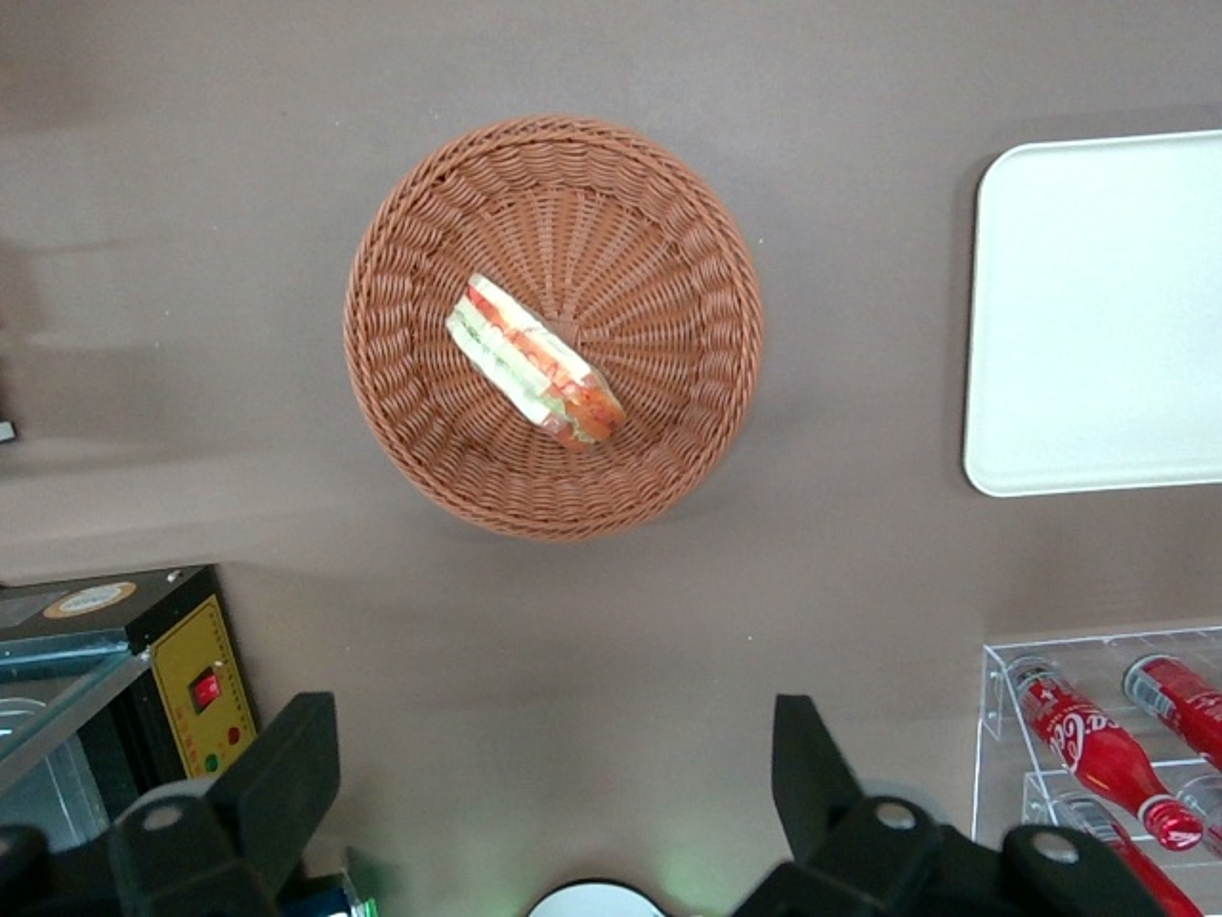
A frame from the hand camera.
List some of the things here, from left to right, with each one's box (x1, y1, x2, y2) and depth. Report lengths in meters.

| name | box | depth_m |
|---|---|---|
| black and yellow machine | [0, 565, 256, 848] | 0.489 |
| clear plastic bin | [0, 697, 109, 852] | 0.524 |
| brown wicker basket | [346, 117, 762, 541] | 0.540 |
| wrapped sandwich | [447, 273, 624, 451] | 0.451 |
| white tray | [964, 130, 1222, 497] | 0.573 |
| clear plastic bin | [974, 627, 1222, 915] | 0.675 |
| red soda bottle | [1008, 657, 1203, 850] | 0.532 |
| red soda bottle | [1123, 655, 1222, 768] | 0.612 |

